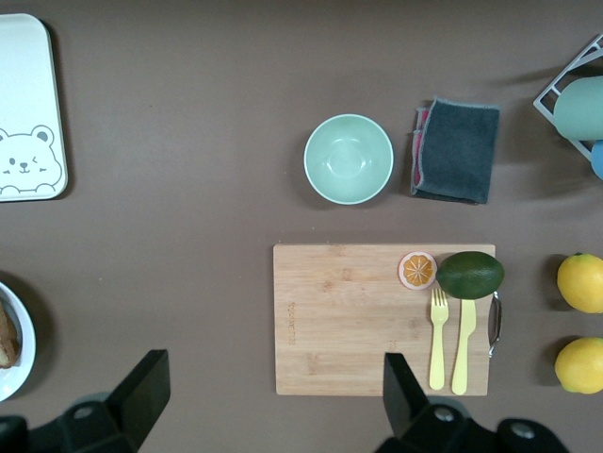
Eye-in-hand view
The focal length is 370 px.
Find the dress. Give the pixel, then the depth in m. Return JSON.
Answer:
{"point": null, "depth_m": null}
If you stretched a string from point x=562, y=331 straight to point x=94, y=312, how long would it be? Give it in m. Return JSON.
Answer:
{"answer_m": 0.739}
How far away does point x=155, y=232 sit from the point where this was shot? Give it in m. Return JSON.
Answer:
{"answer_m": 0.566}
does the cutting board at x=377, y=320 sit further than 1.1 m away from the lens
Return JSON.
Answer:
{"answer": false}
